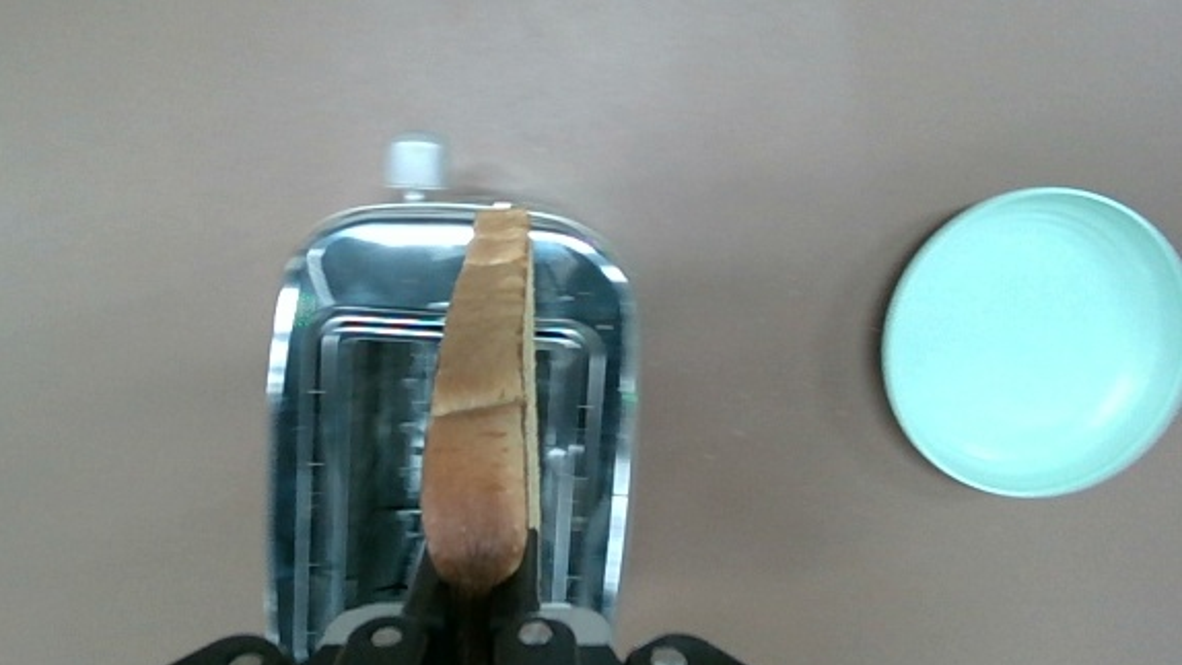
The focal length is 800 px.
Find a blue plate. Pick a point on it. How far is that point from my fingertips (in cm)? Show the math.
Where the fingertips would meet: pixel (479, 571), depth ≈ 16.4 cm
Blue plate: pixel (1032, 324), depth ≈ 51.5 cm
Forward = object depth − fingertip depth = 51.5 − 16.4 = 35.1 cm
Right of the fingertips ≈ 33.8 cm
Down from the fingertips ≈ -2.7 cm
Distance = √(forward² + right² + down²) = √(35.1² + 33.8² + (-2.7)²) = 48.8 cm
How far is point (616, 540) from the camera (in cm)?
35.2
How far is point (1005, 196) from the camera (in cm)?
49.0
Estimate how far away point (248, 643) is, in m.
0.112
